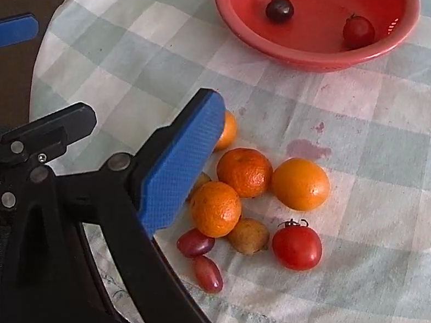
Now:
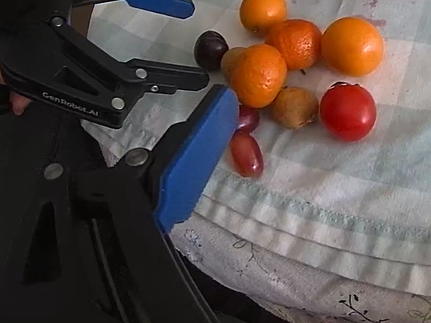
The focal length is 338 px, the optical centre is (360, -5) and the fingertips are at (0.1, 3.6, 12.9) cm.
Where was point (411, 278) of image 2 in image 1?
out of view
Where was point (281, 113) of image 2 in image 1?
[236, 243]
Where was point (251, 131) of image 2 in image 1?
[208, 251]
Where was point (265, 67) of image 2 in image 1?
[224, 212]
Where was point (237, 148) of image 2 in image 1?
[199, 270]
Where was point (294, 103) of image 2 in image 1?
[250, 238]
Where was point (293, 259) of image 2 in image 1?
out of view
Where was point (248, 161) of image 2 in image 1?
[209, 281]
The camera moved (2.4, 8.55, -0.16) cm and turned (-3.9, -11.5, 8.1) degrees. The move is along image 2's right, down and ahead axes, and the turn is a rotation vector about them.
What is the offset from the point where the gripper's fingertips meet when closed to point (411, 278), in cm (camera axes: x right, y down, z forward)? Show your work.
Same point in image 1: out of view, so can't triangulate
Depth ≈ 11.6 cm
Right of the camera ≈ 2.4 cm
Down from the camera ≈ 13.3 cm
From the fingertips = (right, down, depth) − fingertips = (2.4, 13.3, 11.6) − (0.1, 3.6, 12.9) = (2.3, 9.7, -1.3) cm
Between the fingers? no
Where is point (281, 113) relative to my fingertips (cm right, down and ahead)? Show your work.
Same point in image 1: (236, 243)
Lens distortion: too large to triangulate
Depth ≈ 18.3 cm
Right of the camera ≈ -4.6 cm
Down from the camera ≈ 6.8 cm
From the fingertips = (right, down, depth) − fingertips = (-4.6, 6.8, 18.3) − (0.1, 3.6, 12.9) = (-4.7, 3.2, 5.4) cm
Between the fingers? no
